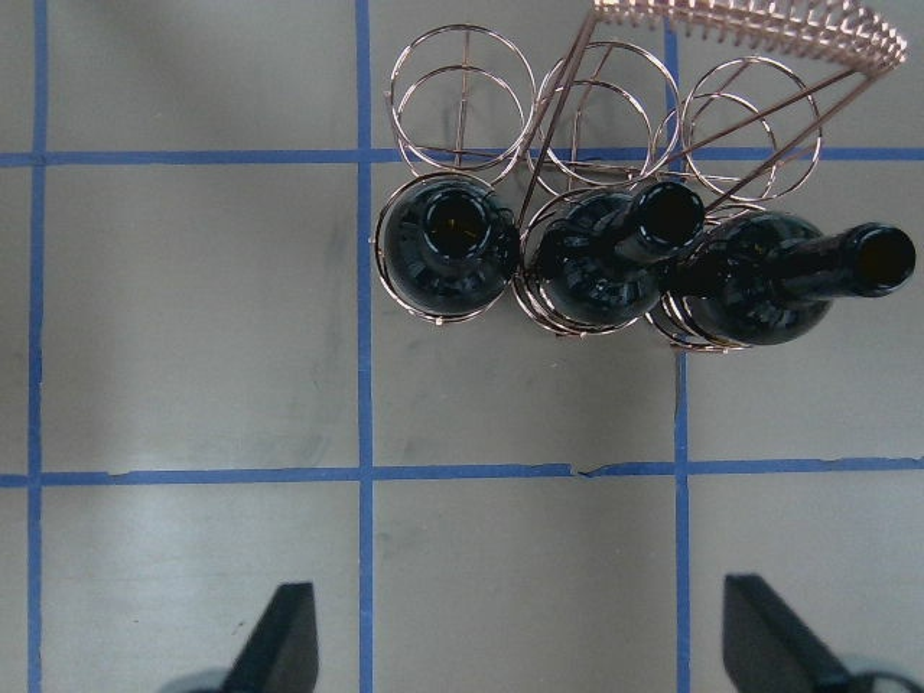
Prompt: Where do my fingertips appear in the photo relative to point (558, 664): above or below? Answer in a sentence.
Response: In the photo, the fingertips are above point (558, 664).

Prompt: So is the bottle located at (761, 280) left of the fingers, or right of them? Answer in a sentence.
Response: To bring the tool in line with the bottle located at (761, 280), nudge it right.

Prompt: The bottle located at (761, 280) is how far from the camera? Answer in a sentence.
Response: The distance between the lens and the bottle located at (761, 280) is 32.9 cm.

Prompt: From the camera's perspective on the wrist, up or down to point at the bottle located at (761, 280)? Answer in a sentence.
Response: In the camera picture, the jaws need to travel toward the bottle located at (761, 280) by going up.

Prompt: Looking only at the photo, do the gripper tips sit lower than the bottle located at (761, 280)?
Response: Yes.

